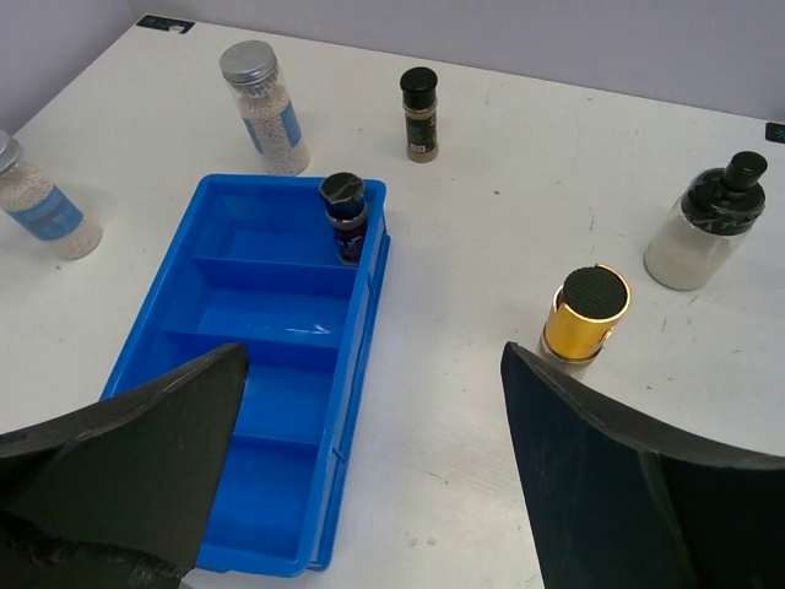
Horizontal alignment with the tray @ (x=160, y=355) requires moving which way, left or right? left
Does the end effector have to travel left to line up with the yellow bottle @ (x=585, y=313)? nope
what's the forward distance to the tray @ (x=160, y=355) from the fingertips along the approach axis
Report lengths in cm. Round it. about 16 cm
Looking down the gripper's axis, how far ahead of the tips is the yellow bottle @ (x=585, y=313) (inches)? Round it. about 4 in
